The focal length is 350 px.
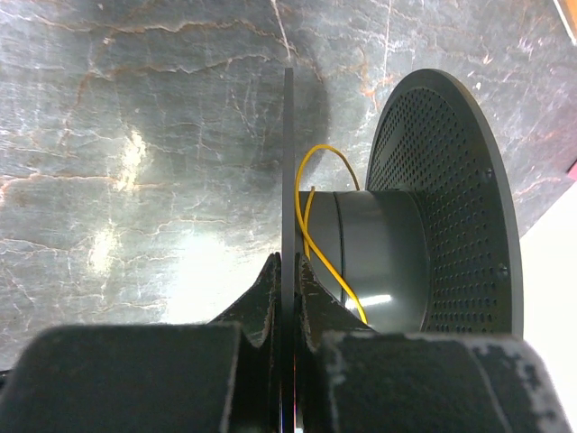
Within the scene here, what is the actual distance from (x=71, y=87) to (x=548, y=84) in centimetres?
46.2

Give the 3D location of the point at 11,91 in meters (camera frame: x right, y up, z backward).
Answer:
(-0.131, 0.058, -0.162)

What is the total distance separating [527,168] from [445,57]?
322 mm

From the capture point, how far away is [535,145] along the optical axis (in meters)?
0.478

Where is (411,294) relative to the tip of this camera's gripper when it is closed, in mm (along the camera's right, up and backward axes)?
(56, -16, -13)

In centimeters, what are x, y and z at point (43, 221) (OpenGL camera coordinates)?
(-14.9, -0.2, -20.7)

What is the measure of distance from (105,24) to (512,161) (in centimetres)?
49.2

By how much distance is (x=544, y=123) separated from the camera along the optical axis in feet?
1.473

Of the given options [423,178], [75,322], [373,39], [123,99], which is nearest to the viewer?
[423,178]

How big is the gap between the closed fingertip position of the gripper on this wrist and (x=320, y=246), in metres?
0.023

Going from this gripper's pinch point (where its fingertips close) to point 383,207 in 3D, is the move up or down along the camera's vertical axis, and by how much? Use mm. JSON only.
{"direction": "up", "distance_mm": 24}

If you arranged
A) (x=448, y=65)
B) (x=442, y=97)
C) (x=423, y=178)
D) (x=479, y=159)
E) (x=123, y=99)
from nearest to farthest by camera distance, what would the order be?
(x=479, y=159) < (x=442, y=97) < (x=423, y=178) < (x=123, y=99) < (x=448, y=65)

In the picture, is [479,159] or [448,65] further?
[448,65]

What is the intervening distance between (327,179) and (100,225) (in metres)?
0.179

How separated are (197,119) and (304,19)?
87 millimetres

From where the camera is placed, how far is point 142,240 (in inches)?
9.92

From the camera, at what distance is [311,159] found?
0.932 ft

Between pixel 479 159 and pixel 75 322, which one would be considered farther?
pixel 75 322

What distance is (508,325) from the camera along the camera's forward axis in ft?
0.319

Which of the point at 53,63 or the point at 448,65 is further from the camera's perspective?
the point at 448,65

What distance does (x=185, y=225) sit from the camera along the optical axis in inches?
10.35

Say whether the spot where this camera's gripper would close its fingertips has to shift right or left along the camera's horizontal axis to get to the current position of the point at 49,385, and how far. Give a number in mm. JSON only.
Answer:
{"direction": "left", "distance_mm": 19}

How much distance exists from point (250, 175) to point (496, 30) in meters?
0.242

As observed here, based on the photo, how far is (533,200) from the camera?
0.617 meters

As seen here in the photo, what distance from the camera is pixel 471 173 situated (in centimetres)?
12.1

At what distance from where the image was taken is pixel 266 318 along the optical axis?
0.082m

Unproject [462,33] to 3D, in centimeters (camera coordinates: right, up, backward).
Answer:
(13.4, 14.6, -27.9)
